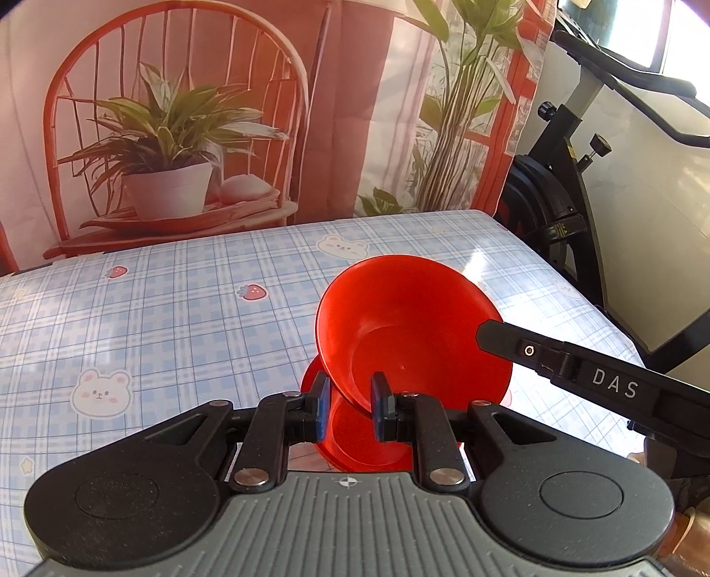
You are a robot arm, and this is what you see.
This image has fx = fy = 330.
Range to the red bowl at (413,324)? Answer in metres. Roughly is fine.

Roughly 0.20m.

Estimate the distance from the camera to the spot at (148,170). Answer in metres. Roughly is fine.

0.39m or so.

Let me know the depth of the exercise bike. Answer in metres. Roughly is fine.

0.66m from the camera.

